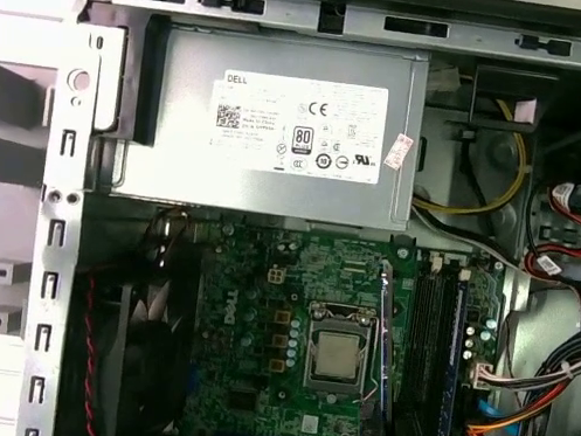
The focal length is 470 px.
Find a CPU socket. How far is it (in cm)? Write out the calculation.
Position in the image: (338, 357)
Opposite edges: (333, 391), (343, 317)
Size in the image = sqrt((343 - 333)^2 + (391 - 317)^2) = 75 px
Actual size ≈ 5.6 cm
Depth = focal length * actual size / size in the image = 470 * 5.6 / 75 = 35.1 cm
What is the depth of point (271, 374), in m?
0.349
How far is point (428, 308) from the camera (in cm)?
34.3
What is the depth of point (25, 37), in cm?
35.6
